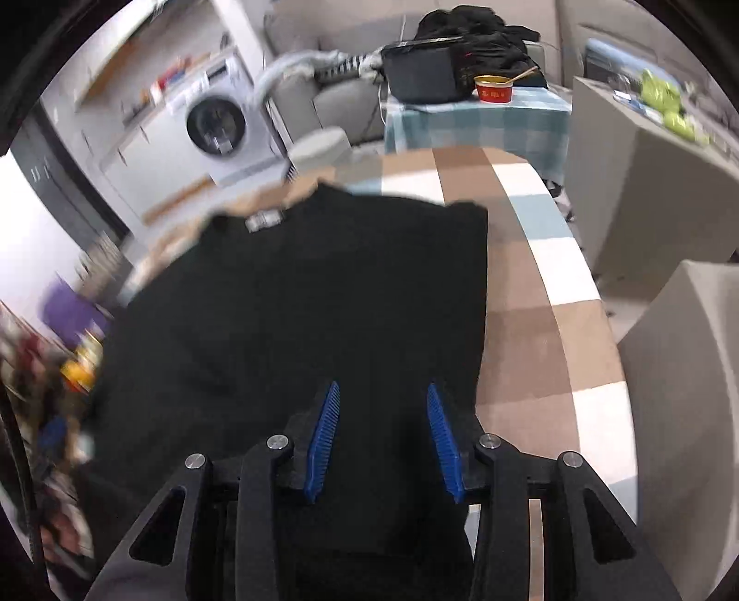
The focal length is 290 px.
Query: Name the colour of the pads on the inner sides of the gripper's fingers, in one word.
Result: Blue
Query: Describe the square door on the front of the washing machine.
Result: The washing machine's door is round, not square, and it is dark.
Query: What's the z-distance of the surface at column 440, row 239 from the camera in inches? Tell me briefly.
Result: About 9 inches from the camera.
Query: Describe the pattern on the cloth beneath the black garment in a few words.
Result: Large brown, white and blue checks
